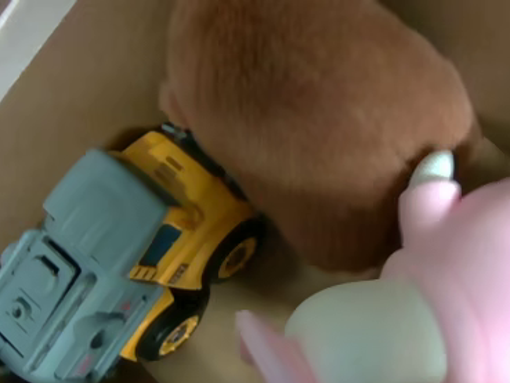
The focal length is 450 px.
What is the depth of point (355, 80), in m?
0.115
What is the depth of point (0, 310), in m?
0.153
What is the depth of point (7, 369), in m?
0.152
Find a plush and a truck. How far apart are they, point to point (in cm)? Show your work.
Plush: pixel (317, 97), depth: about 11.8 cm
Truck: pixel (93, 302), depth: about 15.0 cm
Offset in the image plane: about 9.4 cm
Depth offset = 15.0 - 11.8 = 3.2 cm
Distance = sqrt(offset in the image plane^2 + depth offset^2) = sqrt(9.4^2 + 3.2^2) = 9.9 cm
